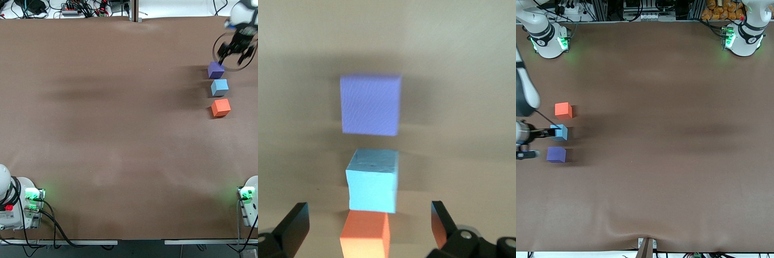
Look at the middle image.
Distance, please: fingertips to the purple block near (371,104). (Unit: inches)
I estimate 3.9 inches.
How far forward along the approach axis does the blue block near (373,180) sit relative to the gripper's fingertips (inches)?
Around 3.2 inches forward.
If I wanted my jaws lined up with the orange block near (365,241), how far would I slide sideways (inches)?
That's 0.5 inches to the left.
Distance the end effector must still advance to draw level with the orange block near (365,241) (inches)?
4.4 inches ahead.
